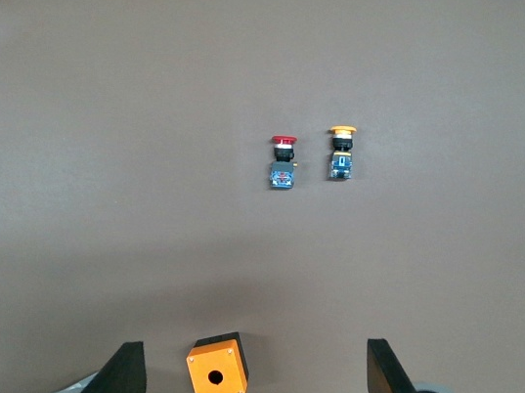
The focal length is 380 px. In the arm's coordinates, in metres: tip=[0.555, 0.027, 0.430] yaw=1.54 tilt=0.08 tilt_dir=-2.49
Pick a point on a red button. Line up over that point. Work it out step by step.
Red button: pixel (283, 161)
Where the gripper would land: (286, 233)
Gap right in the picture ≈ -0.003 m
Gap up in the picture ≈ 0.111 m
Picture right, in the arm's axes = (cos(yaw), sin(yaw)) = (cos(1.54), sin(1.54)) = (0.031, 1.000)
Picture up, in the arm's axes = (-sin(yaw), cos(yaw)) = (-1.000, 0.031)
Move = gap right × picture right + gap up × picture up = -0.003 × (0.031, 1.000) + 0.111 × (-1.000, 0.031) = (-0.111, 0.000) m
New position = tip + move = (0.555, 0.027) + (-0.111, 0.000) = (0.444, 0.027) m
Distance to move = √((-0.111)² + 0.000²) = 0.111 m
Lined up before moving (within 0.02 m)? 0.111 ≥ 0.02, so no
